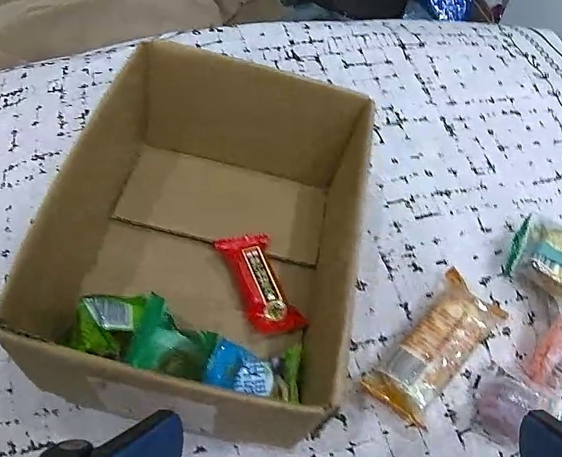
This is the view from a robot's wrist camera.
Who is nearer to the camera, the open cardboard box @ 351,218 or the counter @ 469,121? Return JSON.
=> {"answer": "open cardboard box"}
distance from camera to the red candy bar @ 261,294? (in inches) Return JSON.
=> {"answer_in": 12.2}
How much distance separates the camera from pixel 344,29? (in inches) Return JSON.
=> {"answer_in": 19.5}
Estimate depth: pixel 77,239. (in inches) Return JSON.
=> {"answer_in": 11.2}
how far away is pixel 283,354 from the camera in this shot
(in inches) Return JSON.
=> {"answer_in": 11.9}
